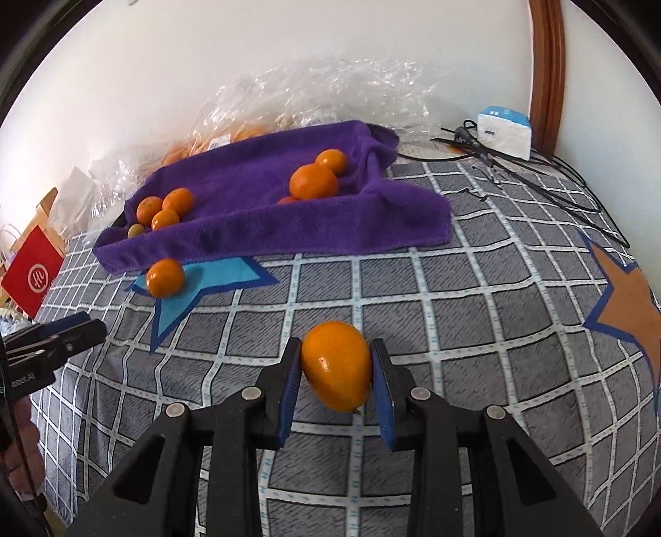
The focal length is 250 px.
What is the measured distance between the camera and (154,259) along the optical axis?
199 millimetres

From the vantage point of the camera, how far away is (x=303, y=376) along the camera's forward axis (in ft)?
0.42

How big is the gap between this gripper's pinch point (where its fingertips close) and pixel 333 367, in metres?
0.03

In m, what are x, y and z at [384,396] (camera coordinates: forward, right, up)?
(0.082, 0.017, -0.040)

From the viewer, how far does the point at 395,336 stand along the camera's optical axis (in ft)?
0.45

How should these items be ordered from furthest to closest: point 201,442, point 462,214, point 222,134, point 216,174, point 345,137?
point 222,134
point 216,174
point 345,137
point 462,214
point 201,442

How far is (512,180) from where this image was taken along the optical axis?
23.5 cm

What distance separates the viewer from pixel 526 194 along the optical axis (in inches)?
8.56

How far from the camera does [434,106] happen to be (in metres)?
0.38

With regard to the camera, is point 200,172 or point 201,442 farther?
point 200,172

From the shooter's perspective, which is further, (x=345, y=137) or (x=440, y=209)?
(x=345, y=137)

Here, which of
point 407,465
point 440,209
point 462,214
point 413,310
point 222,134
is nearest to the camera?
point 407,465

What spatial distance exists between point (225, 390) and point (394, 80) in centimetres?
43.3

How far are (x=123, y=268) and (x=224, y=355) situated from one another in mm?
185

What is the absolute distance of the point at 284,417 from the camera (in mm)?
72

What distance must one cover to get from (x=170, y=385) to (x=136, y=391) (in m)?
0.04

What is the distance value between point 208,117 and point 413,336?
19.27 inches

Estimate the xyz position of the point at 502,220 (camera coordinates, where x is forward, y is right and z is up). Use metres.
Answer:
(0.174, 0.138, 0.051)

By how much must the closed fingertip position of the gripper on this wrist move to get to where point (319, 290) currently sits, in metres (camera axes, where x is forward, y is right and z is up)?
(0.038, -0.011, 0.031)

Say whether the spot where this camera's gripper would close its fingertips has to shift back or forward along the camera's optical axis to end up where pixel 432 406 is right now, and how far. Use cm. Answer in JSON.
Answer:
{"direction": "back", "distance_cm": 6.0}

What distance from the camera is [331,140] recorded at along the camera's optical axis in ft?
0.98

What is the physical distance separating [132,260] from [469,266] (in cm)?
30.5

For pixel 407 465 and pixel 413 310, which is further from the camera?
pixel 413 310

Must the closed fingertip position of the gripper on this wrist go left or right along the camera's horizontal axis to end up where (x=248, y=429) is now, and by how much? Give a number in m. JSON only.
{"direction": "left", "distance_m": 0.026}

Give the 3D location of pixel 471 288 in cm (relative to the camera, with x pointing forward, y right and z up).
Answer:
(14.8, 8.8, -0.4)

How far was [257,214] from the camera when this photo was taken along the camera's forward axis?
175mm

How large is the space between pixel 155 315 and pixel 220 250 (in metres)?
0.08
